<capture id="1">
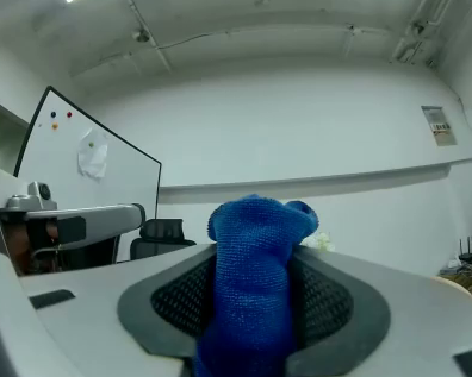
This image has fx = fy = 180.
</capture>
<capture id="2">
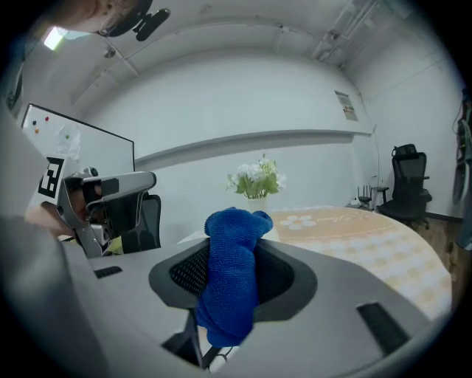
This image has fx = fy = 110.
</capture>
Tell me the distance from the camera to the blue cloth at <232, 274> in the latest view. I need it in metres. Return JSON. {"estimate_m": 0.07}
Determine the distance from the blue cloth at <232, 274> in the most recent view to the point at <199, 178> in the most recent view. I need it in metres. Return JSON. {"estimate_m": 1.27}
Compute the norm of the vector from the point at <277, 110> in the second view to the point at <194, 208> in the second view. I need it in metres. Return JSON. {"estimate_m": 1.51}
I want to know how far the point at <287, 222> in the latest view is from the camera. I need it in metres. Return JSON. {"estimate_m": 0.53}
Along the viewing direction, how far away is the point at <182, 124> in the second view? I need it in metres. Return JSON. {"estimate_m": 1.09}
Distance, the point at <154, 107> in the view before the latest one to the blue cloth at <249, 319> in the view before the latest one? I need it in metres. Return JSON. {"estimate_m": 2.40}
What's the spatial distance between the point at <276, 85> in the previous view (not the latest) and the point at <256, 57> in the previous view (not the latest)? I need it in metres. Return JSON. {"estimate_m": 0.57}
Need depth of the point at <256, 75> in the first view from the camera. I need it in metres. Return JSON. {"estimate_m": 1.83}
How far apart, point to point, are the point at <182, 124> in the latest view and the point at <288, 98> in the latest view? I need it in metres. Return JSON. {"estimate_m": 1.32}
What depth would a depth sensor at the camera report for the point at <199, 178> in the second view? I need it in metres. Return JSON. {"estimate_m": 1.27}
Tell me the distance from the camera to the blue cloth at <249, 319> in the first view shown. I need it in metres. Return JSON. {"estimate_m": 0.08}
